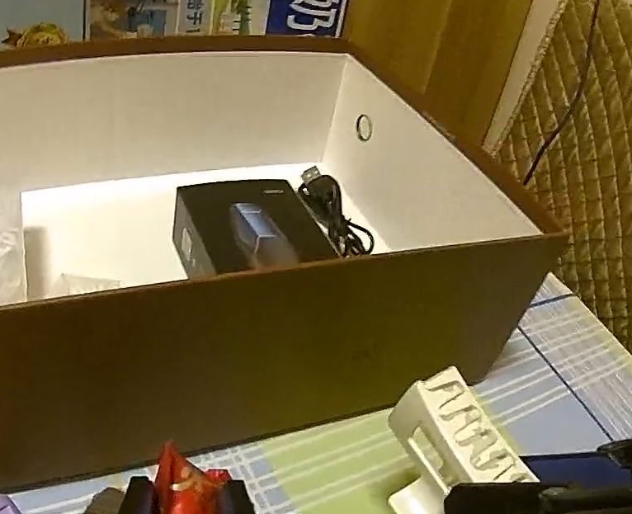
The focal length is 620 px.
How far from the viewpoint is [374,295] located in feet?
0.870

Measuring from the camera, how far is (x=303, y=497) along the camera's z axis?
290 mm

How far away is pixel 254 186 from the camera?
0.404 meters

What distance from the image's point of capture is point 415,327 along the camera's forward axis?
0.981 feet

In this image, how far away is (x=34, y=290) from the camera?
348 mm

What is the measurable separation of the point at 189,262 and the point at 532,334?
0.252m

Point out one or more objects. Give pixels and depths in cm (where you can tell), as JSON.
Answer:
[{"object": "black cable", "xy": [333, 206]}, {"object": "brown box", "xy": [191, 363], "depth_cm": 24.2}, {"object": "rack", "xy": [463, 439], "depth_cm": 22.0}, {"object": "black carton", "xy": [248, 227], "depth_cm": 36.9}]

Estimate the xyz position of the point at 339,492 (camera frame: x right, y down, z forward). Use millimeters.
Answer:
(15, 118, 298)

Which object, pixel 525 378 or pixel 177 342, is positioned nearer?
pixel 177 342

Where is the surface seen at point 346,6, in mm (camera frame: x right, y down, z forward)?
(43, -273, 635)

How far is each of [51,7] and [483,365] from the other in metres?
0.429

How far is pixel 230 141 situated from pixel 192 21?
0.575 feet

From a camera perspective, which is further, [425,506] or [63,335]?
[425,506]

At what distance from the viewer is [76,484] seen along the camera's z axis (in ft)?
0.859

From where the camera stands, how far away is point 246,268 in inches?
13.39

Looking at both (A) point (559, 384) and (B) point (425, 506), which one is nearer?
(B) point (425, 506)

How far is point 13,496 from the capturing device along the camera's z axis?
0.248 metres

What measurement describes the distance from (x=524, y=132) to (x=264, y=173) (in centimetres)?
60.9
